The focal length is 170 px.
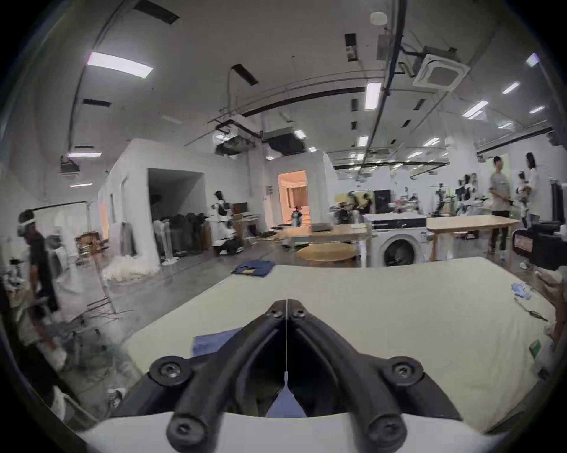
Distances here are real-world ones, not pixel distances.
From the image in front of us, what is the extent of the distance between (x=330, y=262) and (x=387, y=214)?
81.7cm

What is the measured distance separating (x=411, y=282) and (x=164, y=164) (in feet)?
16.146

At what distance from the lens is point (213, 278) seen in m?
2.599

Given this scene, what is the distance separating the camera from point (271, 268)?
3.967 ft

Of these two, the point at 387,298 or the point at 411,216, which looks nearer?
the point at 387,298

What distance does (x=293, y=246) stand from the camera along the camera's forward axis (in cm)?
202.0

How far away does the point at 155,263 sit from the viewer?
3055 mm

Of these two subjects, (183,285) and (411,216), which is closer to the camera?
(411,216)

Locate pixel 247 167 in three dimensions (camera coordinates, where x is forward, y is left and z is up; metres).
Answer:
(6.284, 1.432, 2.350)

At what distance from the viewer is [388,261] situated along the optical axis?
56.09 inches

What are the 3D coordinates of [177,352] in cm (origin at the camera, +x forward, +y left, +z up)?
(40.2, 37.7, -44.5)

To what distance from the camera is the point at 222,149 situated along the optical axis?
537.6 centimetres

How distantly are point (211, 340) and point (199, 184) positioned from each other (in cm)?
515.1

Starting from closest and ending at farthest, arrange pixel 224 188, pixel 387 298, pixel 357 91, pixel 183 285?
pixel 387 298
pixel 183 285
pixel 357 91
pixel 224 188

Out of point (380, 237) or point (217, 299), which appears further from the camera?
point (380, 237)

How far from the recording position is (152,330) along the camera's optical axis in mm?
493

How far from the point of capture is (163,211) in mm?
5367

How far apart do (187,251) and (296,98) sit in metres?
5.130

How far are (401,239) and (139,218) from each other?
450.6 cm

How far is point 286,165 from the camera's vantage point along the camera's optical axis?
6.554 meters

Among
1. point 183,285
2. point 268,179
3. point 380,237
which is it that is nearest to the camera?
point 380,237

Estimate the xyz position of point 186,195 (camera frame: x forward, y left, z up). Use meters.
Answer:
(4.972, 3.248, 1.051)

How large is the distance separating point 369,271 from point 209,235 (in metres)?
4.610
